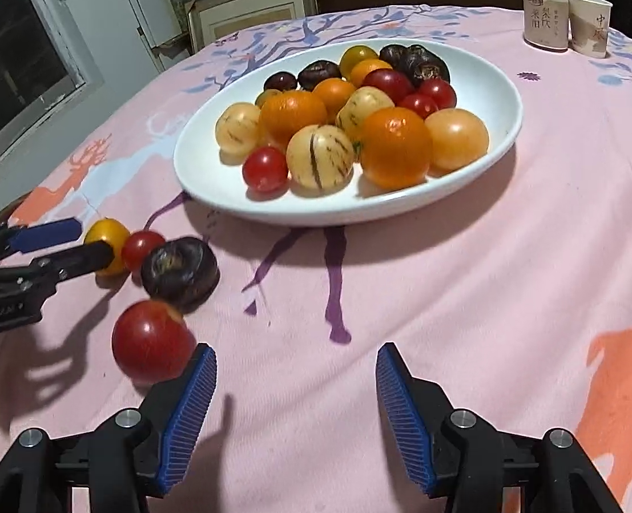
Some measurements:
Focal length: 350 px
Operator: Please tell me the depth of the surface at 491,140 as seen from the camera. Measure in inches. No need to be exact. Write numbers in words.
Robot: Seven inches
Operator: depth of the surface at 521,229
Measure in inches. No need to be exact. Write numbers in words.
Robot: Six inches
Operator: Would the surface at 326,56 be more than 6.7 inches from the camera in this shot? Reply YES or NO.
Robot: YES
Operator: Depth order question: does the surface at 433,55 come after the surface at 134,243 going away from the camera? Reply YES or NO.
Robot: YES
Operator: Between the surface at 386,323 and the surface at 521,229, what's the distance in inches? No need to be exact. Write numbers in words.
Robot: Four inches
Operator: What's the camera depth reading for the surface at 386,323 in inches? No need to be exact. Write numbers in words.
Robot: Six inches
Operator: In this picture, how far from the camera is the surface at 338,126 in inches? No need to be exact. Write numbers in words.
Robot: Eight inches
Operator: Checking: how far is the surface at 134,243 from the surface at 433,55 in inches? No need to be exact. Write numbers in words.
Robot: Ten inches
